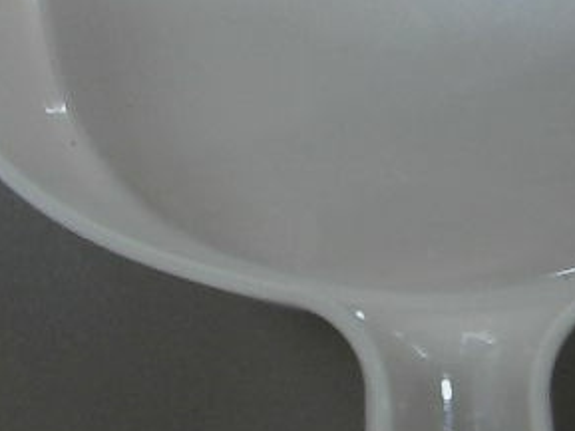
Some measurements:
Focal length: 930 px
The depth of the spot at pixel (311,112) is 24.9 centimeters.
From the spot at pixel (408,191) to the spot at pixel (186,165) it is 6.0 centimeters.
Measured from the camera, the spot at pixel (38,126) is 23.6 centimeters away.
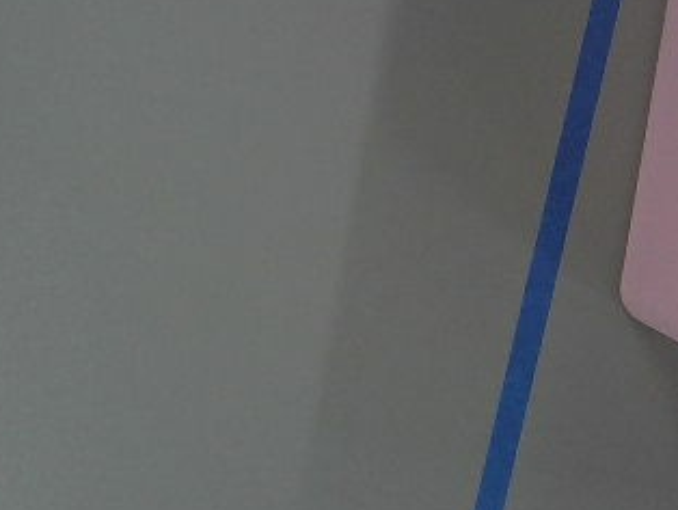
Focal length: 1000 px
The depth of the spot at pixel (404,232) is 35.4 centimeters.
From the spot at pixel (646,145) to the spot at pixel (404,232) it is 8.8 centimeters.
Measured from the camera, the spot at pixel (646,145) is 35.2 centimeters away.
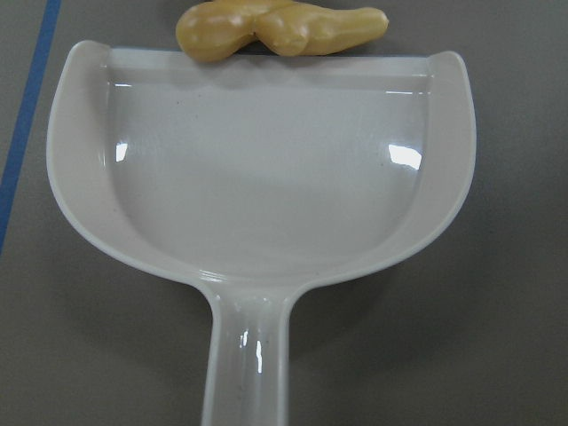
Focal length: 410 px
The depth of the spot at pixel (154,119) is 25.9 centimeters.
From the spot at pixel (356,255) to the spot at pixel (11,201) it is 20.7 centimeters.
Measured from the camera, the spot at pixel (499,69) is 27.5 centimeters away.
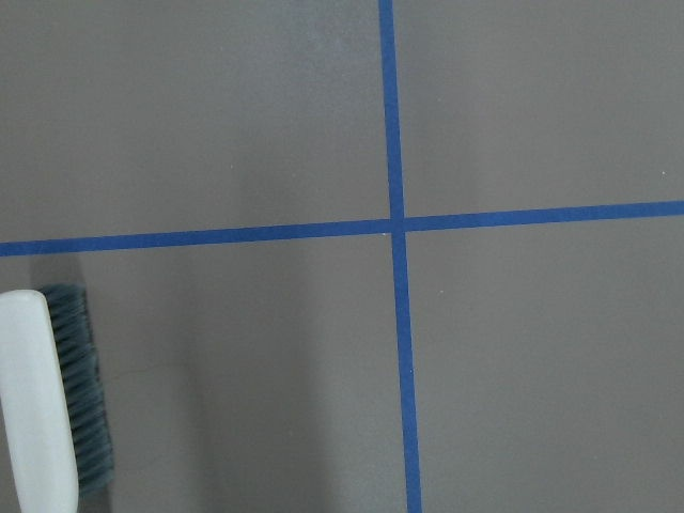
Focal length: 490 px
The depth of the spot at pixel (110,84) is 35.0 centimeters.
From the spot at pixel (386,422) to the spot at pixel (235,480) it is 11.3 centimeters.
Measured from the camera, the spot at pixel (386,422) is 34.4 centimeters away.
